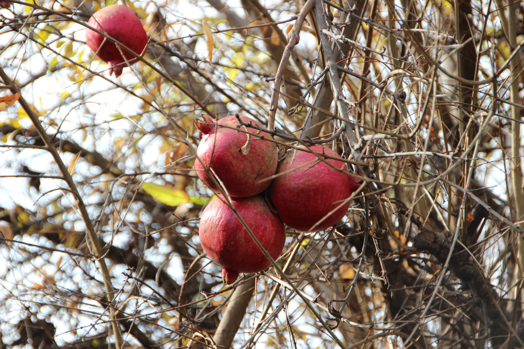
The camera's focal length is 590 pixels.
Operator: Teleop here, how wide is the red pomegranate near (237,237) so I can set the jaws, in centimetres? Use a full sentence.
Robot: A gripper closing on the red pomegranate near (237,237) needs an opening of about 8.6 centimetres.
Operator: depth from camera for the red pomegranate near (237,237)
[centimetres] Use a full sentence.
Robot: From the lens, the red pomegranate near (237,237) is about 58.4 centimetres away.
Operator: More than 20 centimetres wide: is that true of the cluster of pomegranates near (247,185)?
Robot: no
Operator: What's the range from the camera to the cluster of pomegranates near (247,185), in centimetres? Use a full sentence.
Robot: The cluster of pomegranates near (247,185) lies at roughly 58.1 centimetres from the camera.
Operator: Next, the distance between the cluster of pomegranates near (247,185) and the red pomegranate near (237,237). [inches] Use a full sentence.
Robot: The Euclidean distance from the cluster of pomegranates near (247,185) to the red pomegranate near (237,237) measures 2.1 inches.
